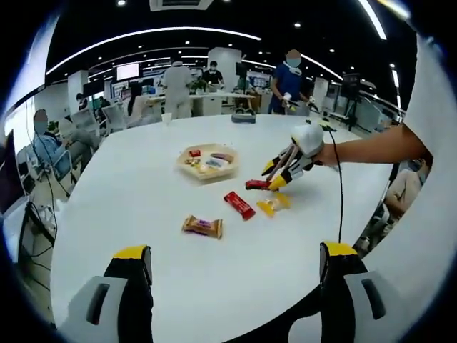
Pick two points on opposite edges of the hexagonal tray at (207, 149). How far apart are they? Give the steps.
Actual size ≈ 20.4 cm
Edge pixels: (178, 166), (238, 156)
Apparent size = √((238 - 178)² + (166 - 156)²) = 61 px
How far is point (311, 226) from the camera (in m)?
0.315
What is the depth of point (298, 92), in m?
1.450
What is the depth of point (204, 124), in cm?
91.0
